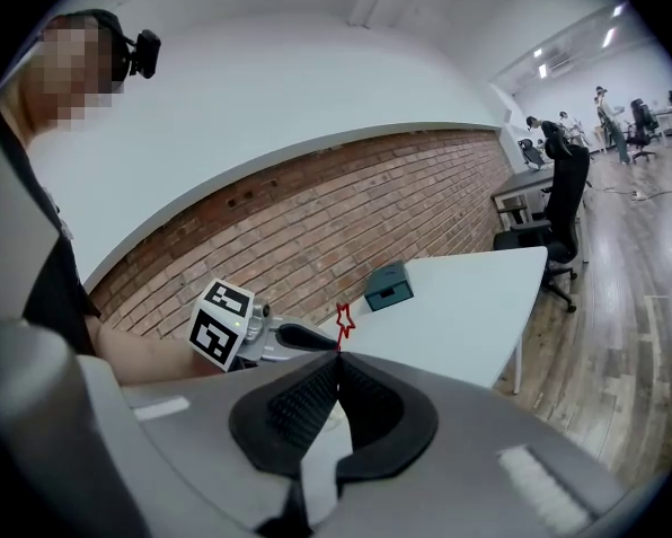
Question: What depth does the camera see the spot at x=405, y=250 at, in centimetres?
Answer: 83.4

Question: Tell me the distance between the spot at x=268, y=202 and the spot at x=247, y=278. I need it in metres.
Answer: 0.318

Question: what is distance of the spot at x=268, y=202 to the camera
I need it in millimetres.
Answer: 653

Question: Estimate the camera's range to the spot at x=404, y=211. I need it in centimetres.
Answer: 84.1

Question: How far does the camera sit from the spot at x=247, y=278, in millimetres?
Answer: 625

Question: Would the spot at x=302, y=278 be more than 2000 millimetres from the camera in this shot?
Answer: nope

